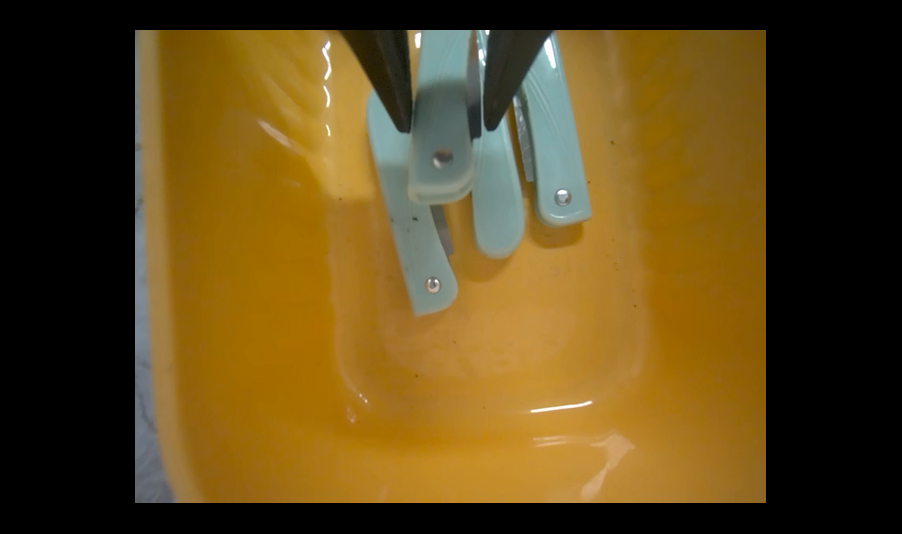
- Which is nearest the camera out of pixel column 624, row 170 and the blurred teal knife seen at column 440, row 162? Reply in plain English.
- The blurred teal knife seen at column 440, row 162, I think.
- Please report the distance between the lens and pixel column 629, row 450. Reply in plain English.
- Pixel column 629, row 450 sits about 9.1 centimetres away.
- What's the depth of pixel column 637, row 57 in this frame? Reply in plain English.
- About 11.0 centimetres.
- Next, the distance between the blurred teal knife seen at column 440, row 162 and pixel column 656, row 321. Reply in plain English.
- Just about 10.2 centimetres.
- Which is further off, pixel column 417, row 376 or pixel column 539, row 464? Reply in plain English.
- Pixel column 417, row 376 is farther.
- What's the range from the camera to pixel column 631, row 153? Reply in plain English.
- Depth: 11.5 centimetres.
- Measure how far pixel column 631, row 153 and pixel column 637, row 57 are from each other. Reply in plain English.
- Estimated: 3.5 centimetres.
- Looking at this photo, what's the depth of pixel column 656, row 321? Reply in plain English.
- 10.7 centimetres, roughly.
